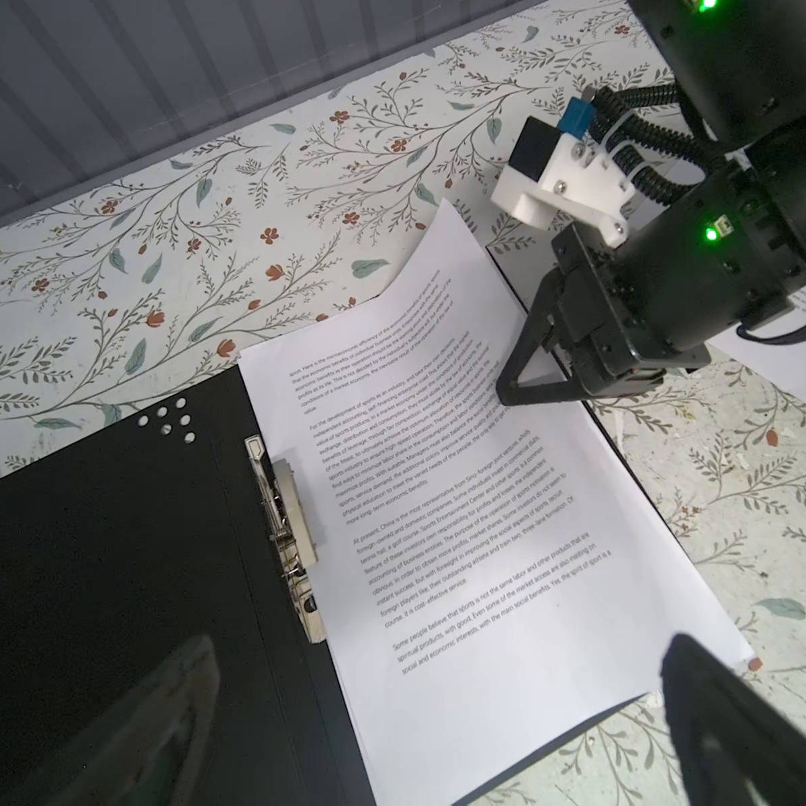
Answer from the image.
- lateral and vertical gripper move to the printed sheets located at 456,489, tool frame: right: 0.6 inches, then down: 3.7 inches
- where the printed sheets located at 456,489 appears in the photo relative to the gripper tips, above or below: above
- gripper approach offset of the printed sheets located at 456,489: 7.3 inches
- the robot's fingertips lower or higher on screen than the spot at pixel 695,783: higher
